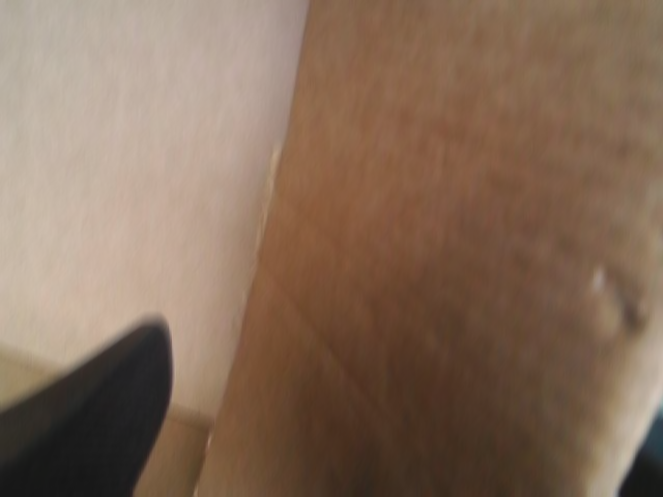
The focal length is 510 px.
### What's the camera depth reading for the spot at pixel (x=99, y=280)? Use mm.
185

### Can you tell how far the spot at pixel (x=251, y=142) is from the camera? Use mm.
162

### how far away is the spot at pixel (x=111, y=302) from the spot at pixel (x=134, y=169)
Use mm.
51

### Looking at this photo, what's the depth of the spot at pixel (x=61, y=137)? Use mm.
173

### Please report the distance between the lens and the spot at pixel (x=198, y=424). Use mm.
192

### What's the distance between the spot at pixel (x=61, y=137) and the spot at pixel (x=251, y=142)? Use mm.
66

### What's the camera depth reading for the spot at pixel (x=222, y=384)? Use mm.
187

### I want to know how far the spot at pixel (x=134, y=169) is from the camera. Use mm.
172

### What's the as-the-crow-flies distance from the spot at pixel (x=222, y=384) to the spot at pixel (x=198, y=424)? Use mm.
19

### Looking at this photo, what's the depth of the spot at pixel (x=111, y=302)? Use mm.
186

